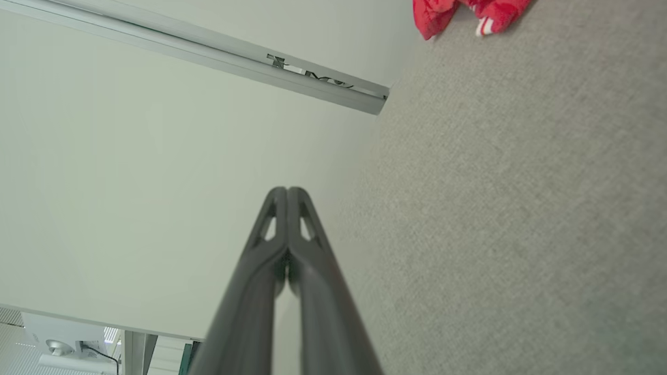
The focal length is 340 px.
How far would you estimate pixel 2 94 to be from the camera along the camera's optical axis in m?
0.604

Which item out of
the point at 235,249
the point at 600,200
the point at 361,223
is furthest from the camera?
the point at 235,249

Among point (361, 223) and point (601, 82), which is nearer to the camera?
point (601, 82)

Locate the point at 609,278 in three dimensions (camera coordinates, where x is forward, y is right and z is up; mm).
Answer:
(145, 110, -36)

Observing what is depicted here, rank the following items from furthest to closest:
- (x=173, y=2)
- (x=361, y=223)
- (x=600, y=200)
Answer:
(x=173, y=2), (x=361, y=223), (x=600, y=200)

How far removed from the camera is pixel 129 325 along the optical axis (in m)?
1.092

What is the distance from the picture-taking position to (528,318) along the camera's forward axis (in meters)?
0.171

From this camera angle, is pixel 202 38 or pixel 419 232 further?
pixel 202 38

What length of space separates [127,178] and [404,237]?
736 mm

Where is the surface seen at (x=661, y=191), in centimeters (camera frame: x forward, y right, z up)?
(13.5, 12.2, -0.1)

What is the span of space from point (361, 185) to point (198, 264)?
0.738 m

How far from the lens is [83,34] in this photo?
1.861ft

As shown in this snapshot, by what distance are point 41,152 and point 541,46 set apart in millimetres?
934

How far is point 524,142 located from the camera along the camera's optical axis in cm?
19.7

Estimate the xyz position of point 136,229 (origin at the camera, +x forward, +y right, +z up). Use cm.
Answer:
(85.3, -53.5, -11.5)

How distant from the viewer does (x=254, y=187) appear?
0.816 metres

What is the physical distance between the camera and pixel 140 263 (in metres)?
0.930

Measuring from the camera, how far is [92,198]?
0.778 metres

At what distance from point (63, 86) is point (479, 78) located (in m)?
0.766

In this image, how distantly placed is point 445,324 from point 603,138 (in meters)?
0.132

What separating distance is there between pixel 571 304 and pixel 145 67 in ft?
2.378

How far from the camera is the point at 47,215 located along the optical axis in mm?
790

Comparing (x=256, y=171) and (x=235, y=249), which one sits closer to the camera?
(x=256, y=171)
